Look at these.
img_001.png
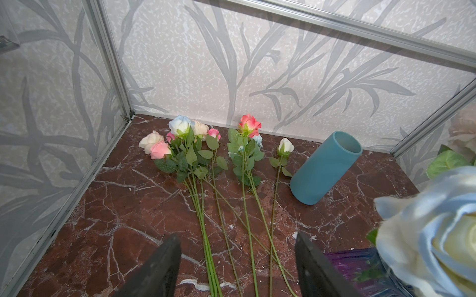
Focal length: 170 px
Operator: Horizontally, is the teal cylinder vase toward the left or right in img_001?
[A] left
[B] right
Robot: B
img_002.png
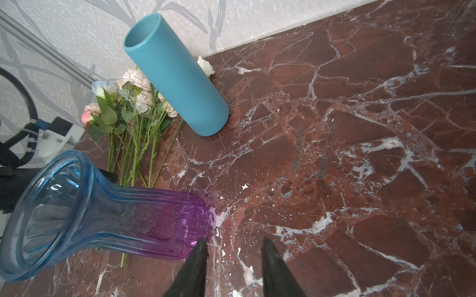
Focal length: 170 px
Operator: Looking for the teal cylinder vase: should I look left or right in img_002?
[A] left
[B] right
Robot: A
